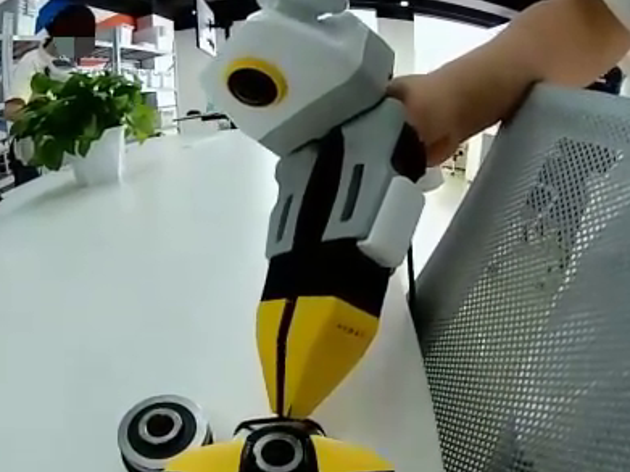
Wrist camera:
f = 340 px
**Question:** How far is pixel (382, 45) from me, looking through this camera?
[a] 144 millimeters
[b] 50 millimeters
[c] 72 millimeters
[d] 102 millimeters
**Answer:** a

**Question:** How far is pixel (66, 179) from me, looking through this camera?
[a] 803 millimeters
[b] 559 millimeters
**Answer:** a

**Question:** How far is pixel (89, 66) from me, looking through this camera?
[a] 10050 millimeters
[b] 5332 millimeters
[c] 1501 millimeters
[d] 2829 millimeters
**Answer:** d

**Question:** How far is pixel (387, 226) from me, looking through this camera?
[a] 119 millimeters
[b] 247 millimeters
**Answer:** a

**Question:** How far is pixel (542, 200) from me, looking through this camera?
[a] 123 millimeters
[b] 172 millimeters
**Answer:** b

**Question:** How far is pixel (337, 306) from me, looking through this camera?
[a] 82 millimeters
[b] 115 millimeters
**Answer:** b

